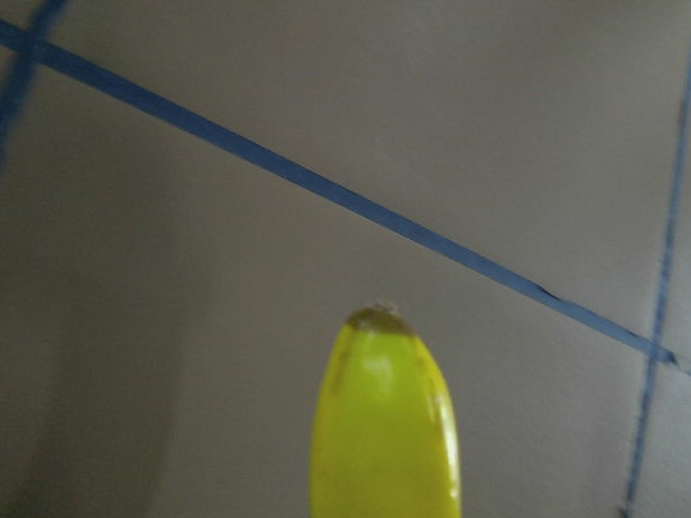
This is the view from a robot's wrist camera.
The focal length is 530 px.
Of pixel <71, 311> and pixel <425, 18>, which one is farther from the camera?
Measured from the camera, the farther of pixel <425, 18> and pixel <71, 311> is pixel <425, 18>.
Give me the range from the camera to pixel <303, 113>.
The distance between the camera and pixel <303, 113> comes out to 25.9 cm.
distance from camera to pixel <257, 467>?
The estimated depth of pixel <257, 467> from the camera is 23.7 cm.
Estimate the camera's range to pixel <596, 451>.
The depth of pixel <596, 451> is 30.3 cm.
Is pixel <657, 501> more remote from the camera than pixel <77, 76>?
yes
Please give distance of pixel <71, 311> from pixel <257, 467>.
Measured in 3D, the distance from pixel <71, 311> to pixel <257, 467> is 10.4 cm.
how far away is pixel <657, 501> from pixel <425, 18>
The estimated distance from pixel <657, 501> to pixel <425, 18> is 31.0 cm.
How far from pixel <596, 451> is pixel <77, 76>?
The distance from pixel <77, 76> to pixel <596, 451> is 32.7 cm.
